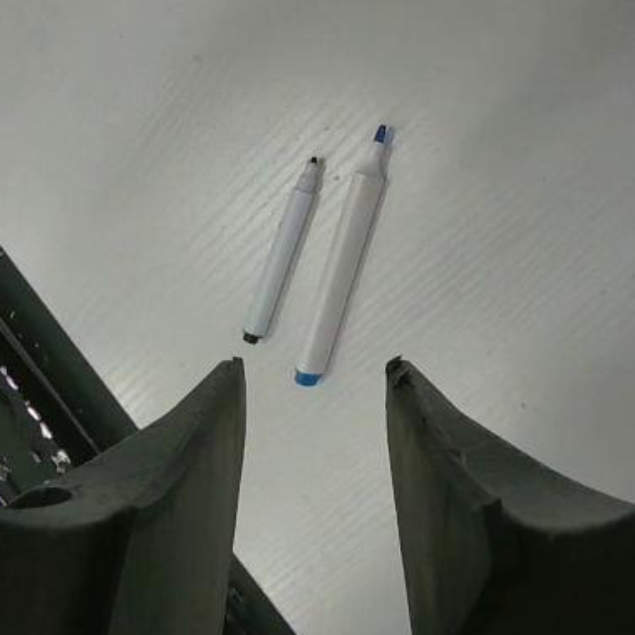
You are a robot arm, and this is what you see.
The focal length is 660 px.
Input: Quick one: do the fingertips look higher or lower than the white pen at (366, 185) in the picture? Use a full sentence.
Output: In the picture, the fingertips appear lower than the white pen at (366, 185).
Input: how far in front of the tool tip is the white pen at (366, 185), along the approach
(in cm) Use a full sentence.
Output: The fingertips would draw level with the white pen at (366, 185) after a forward move of 11.6 centimeters.
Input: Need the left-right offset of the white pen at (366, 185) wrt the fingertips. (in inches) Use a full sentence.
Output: Relative to the jaws, the side-to-side position of the white pen at (366, 185) is 0.8 inches right.
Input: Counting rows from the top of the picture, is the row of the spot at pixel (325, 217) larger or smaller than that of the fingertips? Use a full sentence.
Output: The row number is smaller for the spot at pixel (325, 217).
